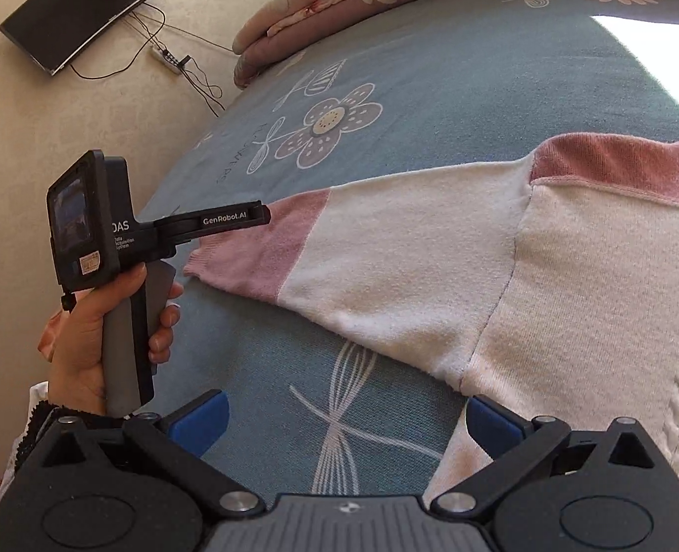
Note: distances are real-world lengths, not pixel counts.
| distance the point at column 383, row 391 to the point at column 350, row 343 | 43 mm. |
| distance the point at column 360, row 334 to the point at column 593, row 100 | 257 mm. |
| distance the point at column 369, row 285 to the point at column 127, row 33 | 1812 mm. |
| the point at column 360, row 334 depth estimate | 218 mm. |
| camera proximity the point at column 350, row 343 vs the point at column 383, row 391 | The point at column 383, row 391. |
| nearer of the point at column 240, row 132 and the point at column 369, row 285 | The point at column 369, row 285. |
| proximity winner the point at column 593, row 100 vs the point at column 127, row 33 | The point at column 593, row 100. |
